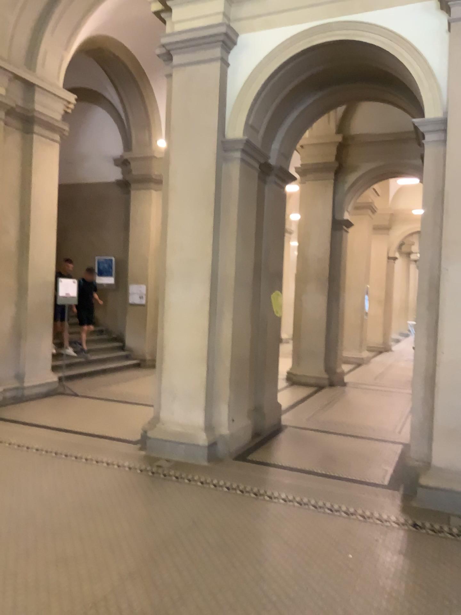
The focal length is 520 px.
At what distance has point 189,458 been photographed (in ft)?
16.0

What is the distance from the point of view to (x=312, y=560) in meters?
3.20

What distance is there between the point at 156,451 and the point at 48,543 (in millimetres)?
1748

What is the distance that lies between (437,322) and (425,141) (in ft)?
5.12

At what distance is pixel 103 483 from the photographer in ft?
14.0

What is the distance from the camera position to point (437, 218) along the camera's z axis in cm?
440

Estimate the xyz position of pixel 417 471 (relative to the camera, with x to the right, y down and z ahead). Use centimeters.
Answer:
(158, 143, 432)

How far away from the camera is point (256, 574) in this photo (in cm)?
302

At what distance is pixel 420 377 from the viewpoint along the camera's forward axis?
4480 mm

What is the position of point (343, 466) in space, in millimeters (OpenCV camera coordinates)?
(1081, 1570, 4895)

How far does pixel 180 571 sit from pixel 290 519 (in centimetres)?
106

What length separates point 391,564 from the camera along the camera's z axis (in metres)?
3.18

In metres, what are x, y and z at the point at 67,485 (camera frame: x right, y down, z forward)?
(-1.32, 1.50, 4.18)

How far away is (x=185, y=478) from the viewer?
176 inches

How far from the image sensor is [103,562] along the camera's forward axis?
3.06 metres
